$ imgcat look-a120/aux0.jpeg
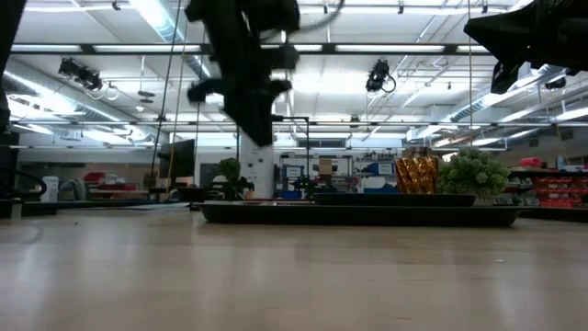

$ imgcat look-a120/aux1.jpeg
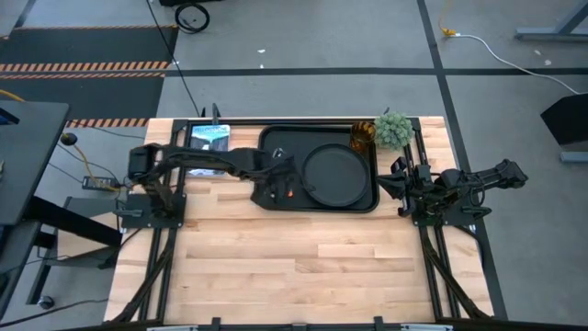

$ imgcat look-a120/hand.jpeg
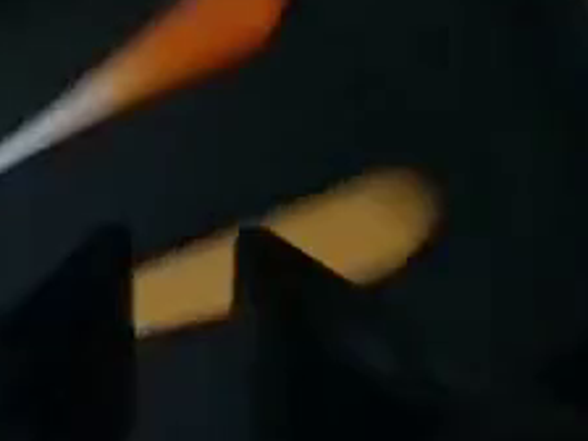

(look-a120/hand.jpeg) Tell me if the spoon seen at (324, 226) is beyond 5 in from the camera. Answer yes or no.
Yes.
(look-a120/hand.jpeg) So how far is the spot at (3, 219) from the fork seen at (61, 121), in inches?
Approx. 1.3 in.
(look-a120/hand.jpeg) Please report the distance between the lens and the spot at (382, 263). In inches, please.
Approx. 7.8 in.
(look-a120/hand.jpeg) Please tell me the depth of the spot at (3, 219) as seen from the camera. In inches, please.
Approx. 8.3 in.
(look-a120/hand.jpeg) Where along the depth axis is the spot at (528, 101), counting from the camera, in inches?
Approx. 7.3 in.
